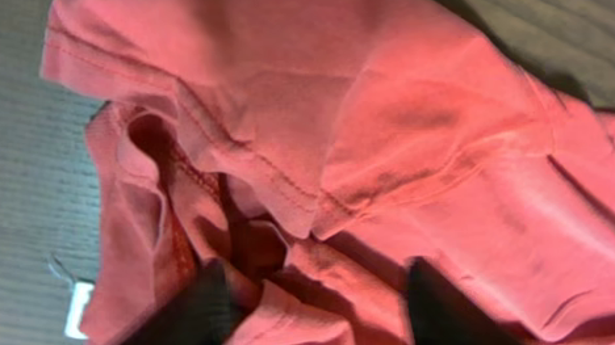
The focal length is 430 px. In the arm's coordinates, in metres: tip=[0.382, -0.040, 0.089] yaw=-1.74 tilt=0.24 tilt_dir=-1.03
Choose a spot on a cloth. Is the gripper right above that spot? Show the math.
Cloth: pixel (327, 141)
Going straight down, the gripper lands at: (281, 163)
Error right in the image ≈ 0.018 m
Error up in the image ≈ 0.008 m
Image right, in the arm's axes = (cos(yaw), sin(yaw)) = (cos(-1.74), sin(-1.74)) = (-0.168, -0.986)
Image up, in the arm's axes = (-sin(yaw), cos(yaw)) = (0.986, -0.168)
Move = error right · image right + error up · image up = 0.018 · (-0.168, -0.986) + 0.008 · (0.986, -0.168) = (0.005, -0.019) m
New position = tip + move = (0.382, -0.040) + (0.005, -0.019) = (0.387, -0.059) m
Length of the move = √(0.005² + (-0.019)²) = 0.01965 m
Lined up (within 0.02 m)? 0.01965 < 0.02, so yes
